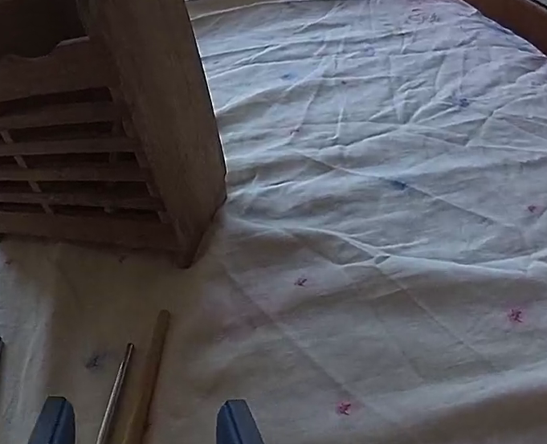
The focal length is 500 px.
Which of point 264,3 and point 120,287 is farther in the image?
point 264,3

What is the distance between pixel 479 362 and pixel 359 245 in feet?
0.254

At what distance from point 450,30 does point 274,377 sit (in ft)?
1.153

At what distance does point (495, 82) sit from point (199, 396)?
0.291m

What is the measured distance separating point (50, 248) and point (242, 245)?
0.112 meters

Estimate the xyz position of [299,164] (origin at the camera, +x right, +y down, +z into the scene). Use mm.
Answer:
(15, -32, 278)

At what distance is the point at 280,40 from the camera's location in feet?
1.390

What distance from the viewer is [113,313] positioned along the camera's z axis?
21.5 cm

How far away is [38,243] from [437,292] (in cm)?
21.4

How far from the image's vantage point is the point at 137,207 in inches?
8.48

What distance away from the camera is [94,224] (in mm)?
233

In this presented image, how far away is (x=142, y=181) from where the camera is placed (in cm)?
20.4

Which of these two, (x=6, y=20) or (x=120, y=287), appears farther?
(x=120, y=287)

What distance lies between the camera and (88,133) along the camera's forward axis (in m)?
0.194

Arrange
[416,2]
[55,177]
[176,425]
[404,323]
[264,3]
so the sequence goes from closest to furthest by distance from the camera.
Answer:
[176,425], [404,323], [55,177], [416,2], [264,3]

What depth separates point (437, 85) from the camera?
32.7 cm

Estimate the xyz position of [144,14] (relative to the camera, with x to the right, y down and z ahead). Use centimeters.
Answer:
(-4.6, -8.3, 17.9)

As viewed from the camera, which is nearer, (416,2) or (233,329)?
(233,329)

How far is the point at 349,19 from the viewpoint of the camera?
1.439ft

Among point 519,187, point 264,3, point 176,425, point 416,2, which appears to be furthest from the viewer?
point 264,3

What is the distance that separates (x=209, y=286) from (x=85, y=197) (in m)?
0.071

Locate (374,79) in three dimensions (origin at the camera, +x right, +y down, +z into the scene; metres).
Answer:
(0.076, -0.102, 0.344)

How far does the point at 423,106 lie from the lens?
12.12 inches
